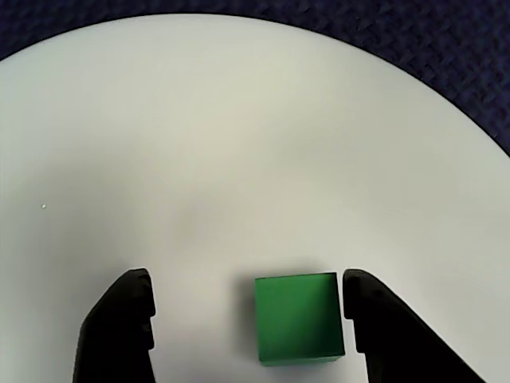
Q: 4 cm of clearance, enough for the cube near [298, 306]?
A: Yes.
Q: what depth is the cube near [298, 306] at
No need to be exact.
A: Maybe 11 cm.
